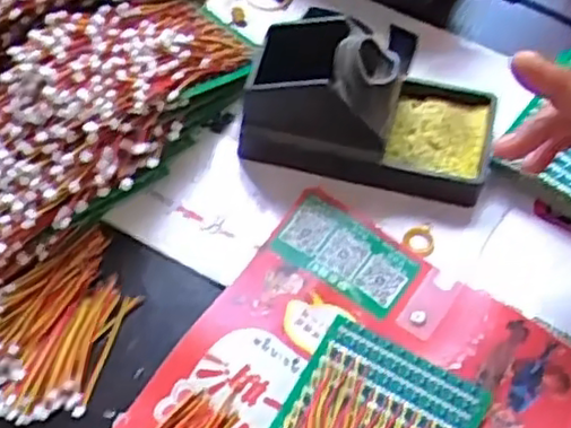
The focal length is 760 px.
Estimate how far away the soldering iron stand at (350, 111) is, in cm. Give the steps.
Edge pixels: (248, 78), (492, 132)
Physical span ≈ 14.8 cm
Apparent span = √((492 − 248)² + (132 − 78)²) = 250 px
Depth = focal length × physical span ÷ apparent span = 760 × 14.8 ÷ 250 = 45.0 cm
